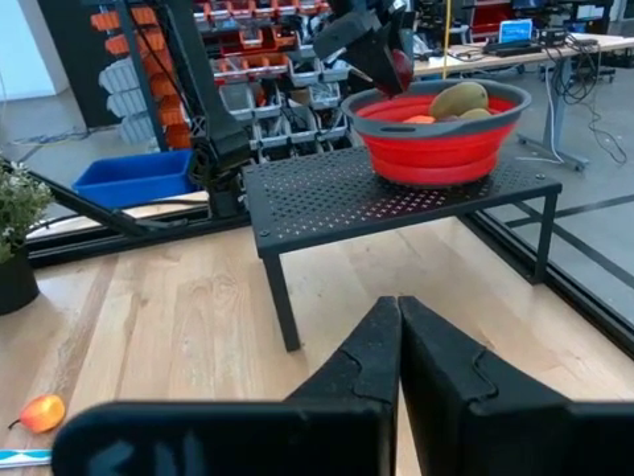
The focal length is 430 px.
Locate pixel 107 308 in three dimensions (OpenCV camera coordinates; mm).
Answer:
(-268, 91, 570)

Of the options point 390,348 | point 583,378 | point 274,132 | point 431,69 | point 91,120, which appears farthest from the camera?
point 91,120

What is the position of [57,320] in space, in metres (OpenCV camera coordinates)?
(-0.325, 0.104, 0.561)

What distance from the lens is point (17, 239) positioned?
548 millimetres

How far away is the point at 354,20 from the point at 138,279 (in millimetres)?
451

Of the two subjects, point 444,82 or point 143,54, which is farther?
point 143,54

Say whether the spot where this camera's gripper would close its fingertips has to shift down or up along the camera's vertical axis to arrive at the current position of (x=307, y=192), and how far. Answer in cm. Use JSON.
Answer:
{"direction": "up", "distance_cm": 7.0}

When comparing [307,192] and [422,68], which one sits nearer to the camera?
[307,192]

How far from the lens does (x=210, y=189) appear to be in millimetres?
692

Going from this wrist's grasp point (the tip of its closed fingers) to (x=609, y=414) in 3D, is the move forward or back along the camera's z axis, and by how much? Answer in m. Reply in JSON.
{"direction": "back", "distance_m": 0.076}

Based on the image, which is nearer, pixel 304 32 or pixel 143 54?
pixel 304 32

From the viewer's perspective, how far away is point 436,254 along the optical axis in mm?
582

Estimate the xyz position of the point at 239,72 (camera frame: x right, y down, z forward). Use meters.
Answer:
(-0.393, -0.853, 2.230)

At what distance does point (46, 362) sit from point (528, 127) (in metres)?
3.839

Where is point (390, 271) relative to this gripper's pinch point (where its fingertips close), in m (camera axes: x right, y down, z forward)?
(0.078, 0.026, 0.454)

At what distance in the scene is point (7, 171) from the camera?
1.829 ft

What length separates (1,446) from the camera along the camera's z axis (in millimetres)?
405

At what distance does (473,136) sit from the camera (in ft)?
1.256

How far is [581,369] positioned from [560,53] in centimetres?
255.6

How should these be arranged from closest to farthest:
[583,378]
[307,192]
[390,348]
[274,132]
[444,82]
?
[390,348] < [583,378] < [307,192] < [444,82] < [274,132]

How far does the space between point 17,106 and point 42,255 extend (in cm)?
558.8

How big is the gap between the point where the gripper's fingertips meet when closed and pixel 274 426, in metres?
0.077

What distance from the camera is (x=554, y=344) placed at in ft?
1.358

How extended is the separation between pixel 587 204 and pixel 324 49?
8.160ft

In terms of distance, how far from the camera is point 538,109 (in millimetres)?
3838

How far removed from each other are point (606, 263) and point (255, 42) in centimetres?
205.6

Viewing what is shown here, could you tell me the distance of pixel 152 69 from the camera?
101.20 inches
